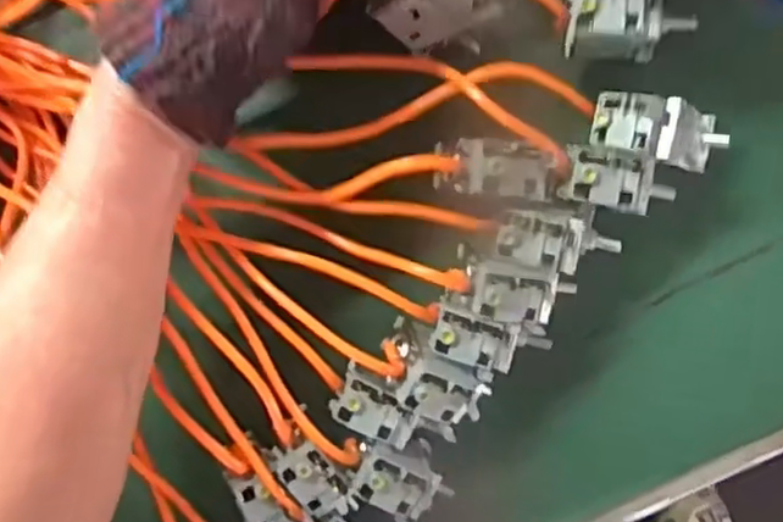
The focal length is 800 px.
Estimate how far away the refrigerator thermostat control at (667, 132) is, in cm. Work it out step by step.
Opposite edges: (594, 113), (729, 145)
Physical size ≈ 6.1 cm
Apparent size = √((729 − 594)² + (145 − 113)²) = 139 px
Depth = focal length × physical size ÷ apparent size = 800 × 6.1 ÷ 139 = 35.1 cm
